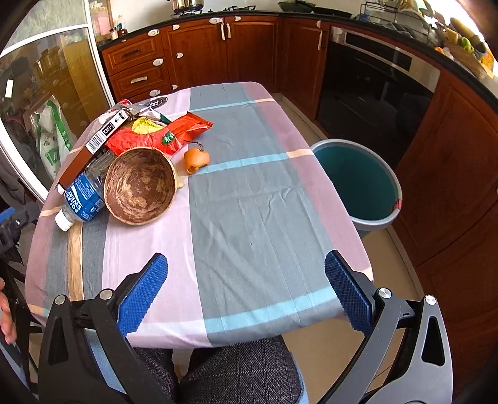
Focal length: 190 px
Suppose the robot wants the bowl at <140, 186> to leave its view as fast as possible. Should it rotate the camera right or left?
right

Would it be wrong to say the bowl at <140, 186> is in the left half of the picture?
no

Would the claim that the bowl at <140, 186> is smaller than the orange peel be incorrect for the real objects?
yes

Would the gripper need to open wider for the bowl at <140, 186> than for the orange peel?
yes

